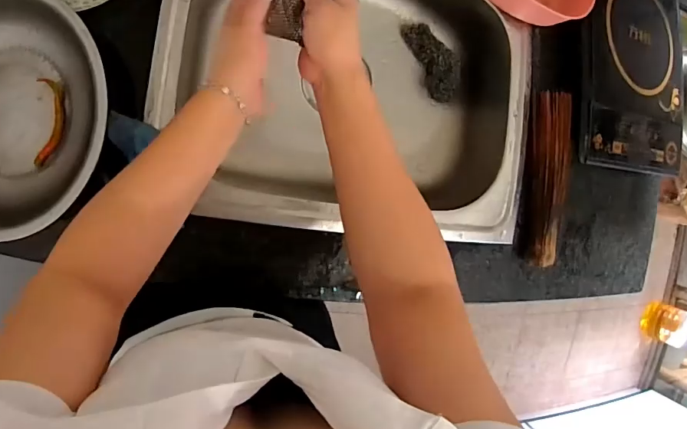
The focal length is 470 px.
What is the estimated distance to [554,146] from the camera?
2.000 feet

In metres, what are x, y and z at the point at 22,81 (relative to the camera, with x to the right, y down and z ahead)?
(-0.409, -0.160, 0.486)

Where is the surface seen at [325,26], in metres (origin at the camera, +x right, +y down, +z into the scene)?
(-0.012, -0.153, 0.366)

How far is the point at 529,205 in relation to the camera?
0.645 m

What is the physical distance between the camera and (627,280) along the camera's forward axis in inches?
29.30

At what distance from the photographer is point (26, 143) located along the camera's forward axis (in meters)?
0.506

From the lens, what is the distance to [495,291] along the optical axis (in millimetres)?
675

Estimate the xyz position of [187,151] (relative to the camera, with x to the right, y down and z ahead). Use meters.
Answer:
(-0.119, -0.048, 0.347)

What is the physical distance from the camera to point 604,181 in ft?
2.310

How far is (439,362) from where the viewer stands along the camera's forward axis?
334mm

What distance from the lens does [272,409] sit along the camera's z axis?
276mm

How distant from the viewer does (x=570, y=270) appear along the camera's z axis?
711 millimetres
